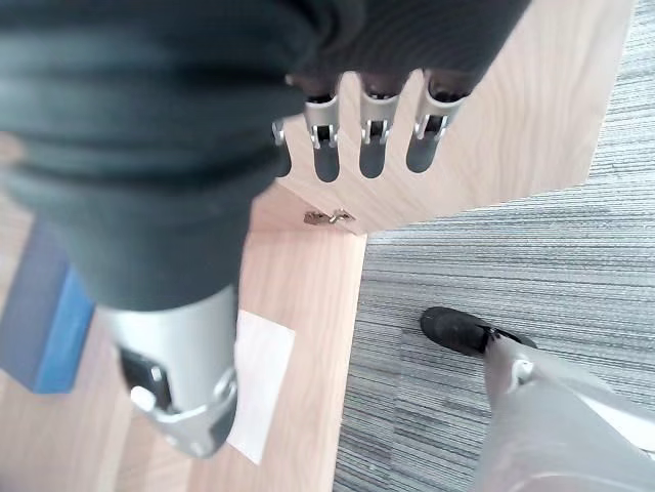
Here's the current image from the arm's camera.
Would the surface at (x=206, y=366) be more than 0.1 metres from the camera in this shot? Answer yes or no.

No

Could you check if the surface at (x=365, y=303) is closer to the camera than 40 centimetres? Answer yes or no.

No

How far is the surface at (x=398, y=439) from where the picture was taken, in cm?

62.0

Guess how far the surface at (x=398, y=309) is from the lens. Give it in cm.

66.5

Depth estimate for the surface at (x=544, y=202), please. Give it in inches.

23.2

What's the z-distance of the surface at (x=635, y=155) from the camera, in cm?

54.1

